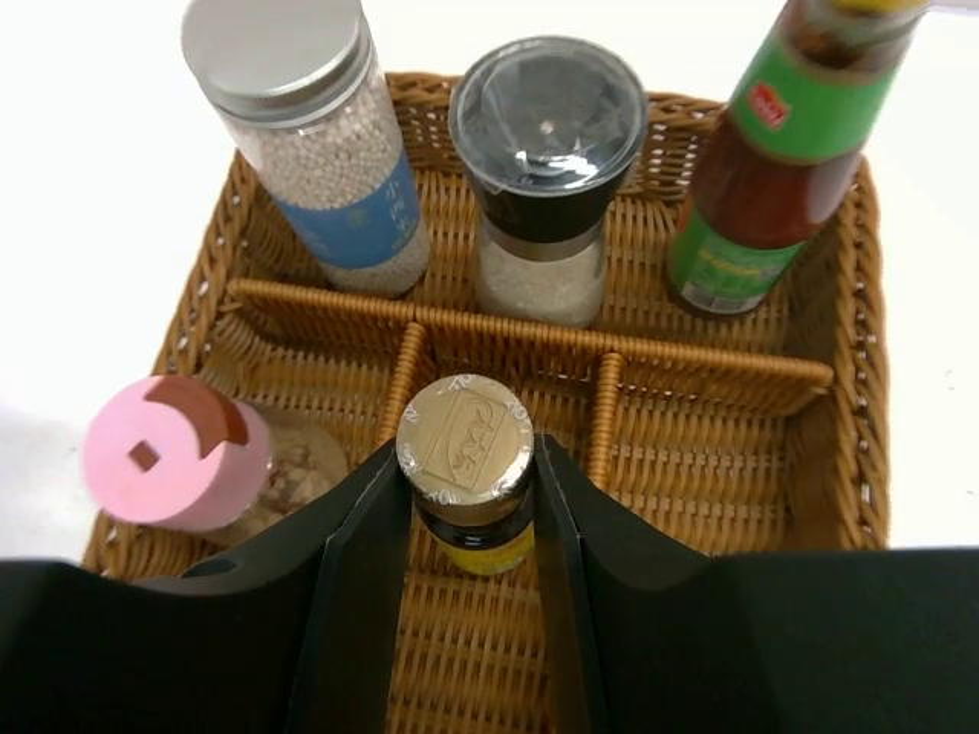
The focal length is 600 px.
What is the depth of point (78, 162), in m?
0.37
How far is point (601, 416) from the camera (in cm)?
23.8
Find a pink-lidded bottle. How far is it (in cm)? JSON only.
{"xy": [185, 457], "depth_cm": 18.3}
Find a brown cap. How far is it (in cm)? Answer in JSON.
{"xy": [464, 431], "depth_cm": 12.1}
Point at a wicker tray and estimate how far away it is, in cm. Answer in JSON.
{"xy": [731, 431], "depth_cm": 28.2}
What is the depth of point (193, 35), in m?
0.19
